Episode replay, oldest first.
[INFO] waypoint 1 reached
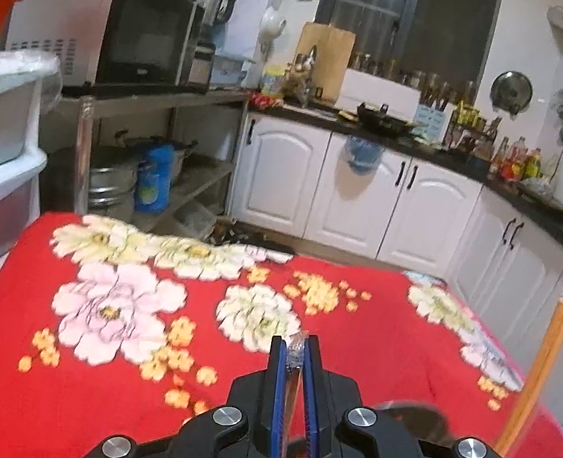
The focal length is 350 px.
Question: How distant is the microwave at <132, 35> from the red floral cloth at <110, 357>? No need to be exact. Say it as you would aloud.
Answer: Sixty-four centimetres.

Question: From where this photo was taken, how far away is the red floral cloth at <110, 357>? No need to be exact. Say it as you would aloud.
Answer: Thirty-two centimetres.

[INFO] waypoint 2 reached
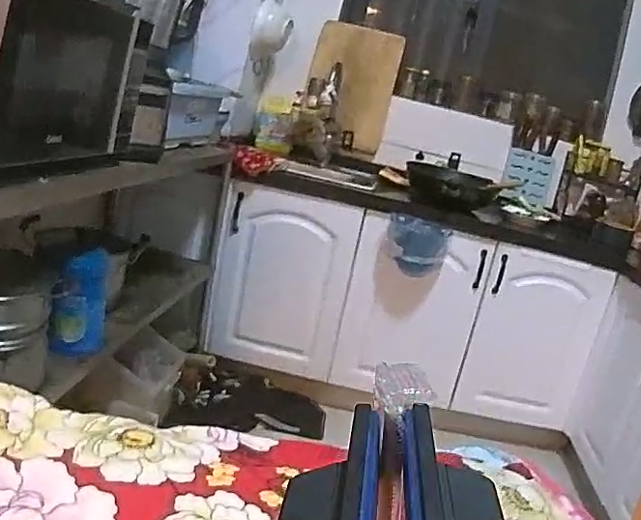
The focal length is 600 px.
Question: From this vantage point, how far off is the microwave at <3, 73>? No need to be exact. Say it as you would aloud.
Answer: Sixty-five centimetres.

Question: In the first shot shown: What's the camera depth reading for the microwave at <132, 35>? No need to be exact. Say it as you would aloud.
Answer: Sixty-three centimetres.

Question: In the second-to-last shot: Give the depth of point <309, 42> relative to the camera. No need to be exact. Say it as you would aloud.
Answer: One hundred ninety-three centimetres.

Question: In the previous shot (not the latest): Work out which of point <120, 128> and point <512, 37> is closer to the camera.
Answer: Point <120, 128>.

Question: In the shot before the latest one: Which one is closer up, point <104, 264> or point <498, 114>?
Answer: Point <104, 264>.

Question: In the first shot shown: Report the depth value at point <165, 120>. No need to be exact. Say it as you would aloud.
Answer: One hundred sixty-five centimetres.

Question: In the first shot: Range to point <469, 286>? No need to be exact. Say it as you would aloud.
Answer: One hundred fifty-one centimetres.

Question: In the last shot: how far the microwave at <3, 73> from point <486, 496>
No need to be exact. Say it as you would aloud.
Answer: Seventy-six centimetres.

